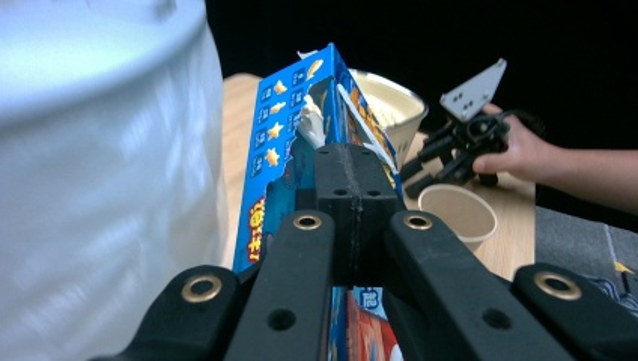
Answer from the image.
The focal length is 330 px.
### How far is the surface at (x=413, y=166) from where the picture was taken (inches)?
17.5

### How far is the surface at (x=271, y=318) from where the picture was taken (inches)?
2.1

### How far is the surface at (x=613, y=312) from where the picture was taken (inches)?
2.1

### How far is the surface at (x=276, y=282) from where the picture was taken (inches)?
2.3

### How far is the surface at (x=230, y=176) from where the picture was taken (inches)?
16.4

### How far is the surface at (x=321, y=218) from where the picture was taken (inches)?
3.1

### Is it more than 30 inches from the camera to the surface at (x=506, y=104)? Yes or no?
yes

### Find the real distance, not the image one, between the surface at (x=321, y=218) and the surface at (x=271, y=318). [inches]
1.2

